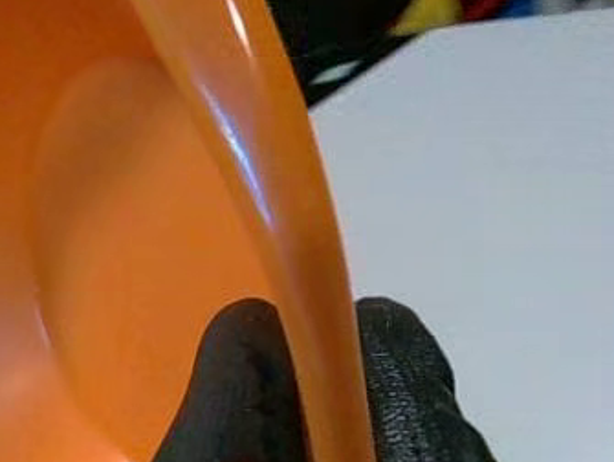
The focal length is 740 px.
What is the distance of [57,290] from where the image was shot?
6.60 inches

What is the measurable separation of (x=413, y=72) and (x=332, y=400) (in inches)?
32.29

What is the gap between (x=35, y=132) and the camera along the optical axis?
0.504 ft

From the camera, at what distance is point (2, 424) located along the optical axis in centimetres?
17.3

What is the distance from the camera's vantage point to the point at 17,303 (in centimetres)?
17.3

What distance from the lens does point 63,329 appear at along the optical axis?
0.559ft

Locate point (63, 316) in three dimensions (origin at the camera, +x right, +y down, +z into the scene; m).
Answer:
(-0.057, 0.020, 0.169)

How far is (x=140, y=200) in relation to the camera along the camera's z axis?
0.453 ft

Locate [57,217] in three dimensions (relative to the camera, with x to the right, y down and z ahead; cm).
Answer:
(-5.5, -0.3, 15.9)

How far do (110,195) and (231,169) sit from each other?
93mm

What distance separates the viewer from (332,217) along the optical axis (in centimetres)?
6.0

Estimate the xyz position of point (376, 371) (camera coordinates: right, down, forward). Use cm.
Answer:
(0.7, 1.4, 7.3)

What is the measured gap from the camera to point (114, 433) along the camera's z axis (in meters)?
0.17

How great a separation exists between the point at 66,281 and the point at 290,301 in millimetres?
120

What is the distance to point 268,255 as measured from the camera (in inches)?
2.27
